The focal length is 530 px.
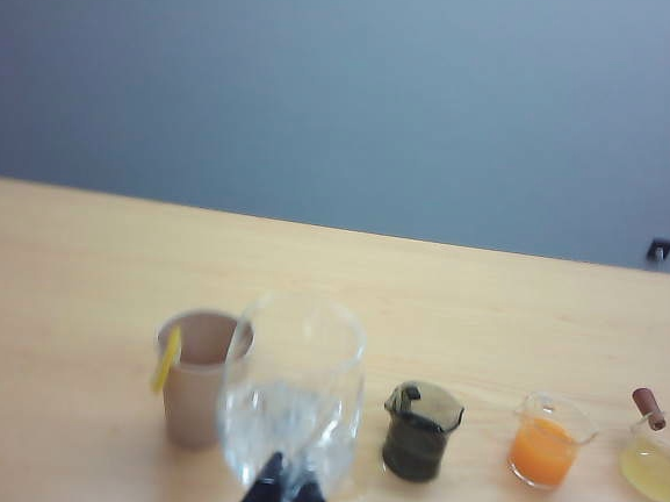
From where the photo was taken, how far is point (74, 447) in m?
0.41

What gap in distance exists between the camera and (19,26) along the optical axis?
1543 mm

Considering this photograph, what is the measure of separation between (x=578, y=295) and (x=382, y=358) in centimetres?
38.3

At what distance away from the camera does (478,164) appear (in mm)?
1784

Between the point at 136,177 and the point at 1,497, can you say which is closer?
the point at 1,497

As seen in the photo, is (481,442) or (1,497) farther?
(481,442)

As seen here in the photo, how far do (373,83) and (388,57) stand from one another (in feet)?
0.27

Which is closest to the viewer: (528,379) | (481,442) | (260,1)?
(481,442)

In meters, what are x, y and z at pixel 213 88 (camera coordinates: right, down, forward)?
(-0.367, -0.488, 1.607)

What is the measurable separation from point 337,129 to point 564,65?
722 mm

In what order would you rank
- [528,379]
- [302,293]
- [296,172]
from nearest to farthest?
[528,379]
[302,293]
[296,172]

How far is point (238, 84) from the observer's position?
5.251 feet

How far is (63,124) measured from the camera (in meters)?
1.67

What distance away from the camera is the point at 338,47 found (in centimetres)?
155.8

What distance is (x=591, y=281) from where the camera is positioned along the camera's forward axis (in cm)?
84.5

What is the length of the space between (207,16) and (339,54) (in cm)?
38.8

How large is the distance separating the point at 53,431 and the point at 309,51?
1.36m

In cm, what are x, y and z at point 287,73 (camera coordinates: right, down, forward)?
(-14.2, -52.8, 158.8)

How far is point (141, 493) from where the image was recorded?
39.0 centimetres

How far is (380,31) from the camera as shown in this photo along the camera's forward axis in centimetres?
154.2

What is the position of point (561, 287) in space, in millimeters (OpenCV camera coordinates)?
(346, 56, 805)

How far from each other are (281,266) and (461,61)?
114.7 cm

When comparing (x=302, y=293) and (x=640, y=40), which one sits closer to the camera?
(x=302, y=293)
